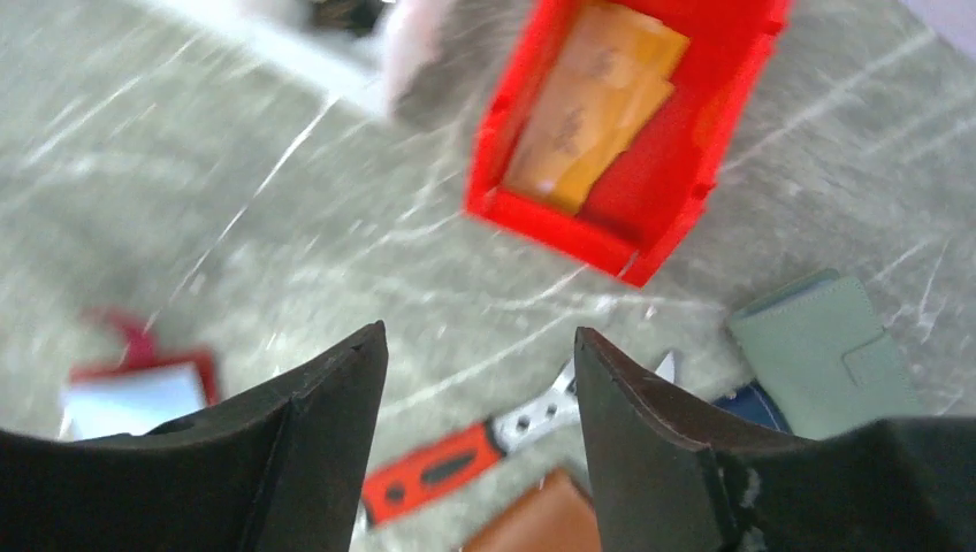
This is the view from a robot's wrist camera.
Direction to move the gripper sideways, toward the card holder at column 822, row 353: right.
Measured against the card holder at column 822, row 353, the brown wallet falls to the left in the image.
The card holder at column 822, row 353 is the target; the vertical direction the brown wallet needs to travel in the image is up.
